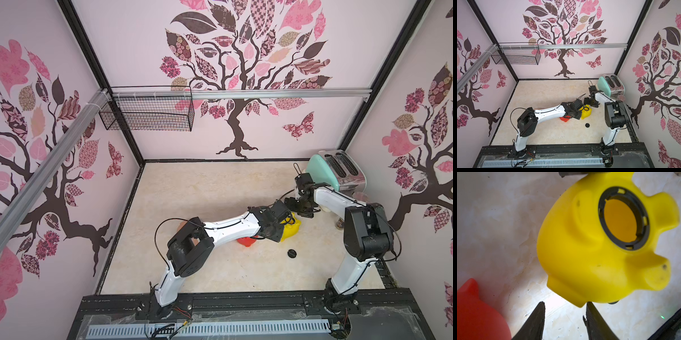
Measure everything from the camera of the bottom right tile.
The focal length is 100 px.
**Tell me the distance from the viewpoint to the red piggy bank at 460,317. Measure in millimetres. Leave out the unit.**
74

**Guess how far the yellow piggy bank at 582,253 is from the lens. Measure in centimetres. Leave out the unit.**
6.4

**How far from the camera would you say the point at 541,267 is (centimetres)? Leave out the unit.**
14.7

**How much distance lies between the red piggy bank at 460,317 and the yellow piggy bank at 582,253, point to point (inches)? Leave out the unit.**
4.3

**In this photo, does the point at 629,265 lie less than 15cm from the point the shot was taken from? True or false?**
true

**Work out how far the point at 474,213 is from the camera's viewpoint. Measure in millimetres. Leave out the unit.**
118

